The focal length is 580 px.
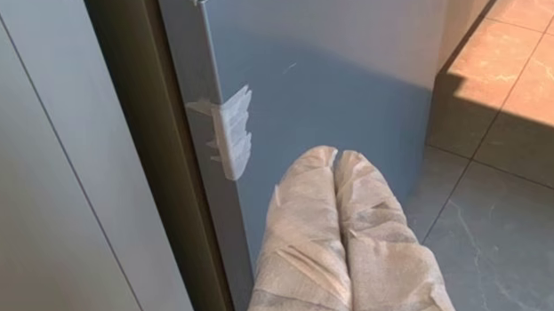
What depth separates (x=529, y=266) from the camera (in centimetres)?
118.1

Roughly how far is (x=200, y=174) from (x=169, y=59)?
143 mm

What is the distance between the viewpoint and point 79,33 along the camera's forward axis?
1.497ft

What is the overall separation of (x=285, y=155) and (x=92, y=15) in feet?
0.817

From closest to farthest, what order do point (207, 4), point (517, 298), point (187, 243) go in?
point (207, 4), point (187, 243), point (517, 298)

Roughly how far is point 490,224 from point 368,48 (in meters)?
0.668

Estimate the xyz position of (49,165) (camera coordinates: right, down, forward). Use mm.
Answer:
(-184, 8, 473)

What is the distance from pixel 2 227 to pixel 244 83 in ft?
0.760

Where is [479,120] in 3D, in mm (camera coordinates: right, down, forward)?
(504, -88, 1478)

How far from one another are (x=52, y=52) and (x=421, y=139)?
2.940 feet

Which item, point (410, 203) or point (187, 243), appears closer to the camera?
point (187, 243)

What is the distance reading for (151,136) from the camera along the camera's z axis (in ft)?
1.927

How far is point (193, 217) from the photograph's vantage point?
2.169 feet

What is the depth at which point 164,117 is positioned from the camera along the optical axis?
560mm

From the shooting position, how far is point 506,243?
1222 millimetres

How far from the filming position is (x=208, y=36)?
0.460 m

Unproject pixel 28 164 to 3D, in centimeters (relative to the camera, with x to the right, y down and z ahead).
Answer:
(-19.3, 0.7, 45.4)

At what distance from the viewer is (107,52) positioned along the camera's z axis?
1.732 feet

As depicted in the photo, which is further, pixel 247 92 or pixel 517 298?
pixel 517 298

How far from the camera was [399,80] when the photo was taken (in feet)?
3.058

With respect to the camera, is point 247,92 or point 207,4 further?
point 247,92

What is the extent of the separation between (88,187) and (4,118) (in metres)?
0.115

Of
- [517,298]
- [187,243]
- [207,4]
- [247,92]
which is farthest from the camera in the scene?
[517,298]
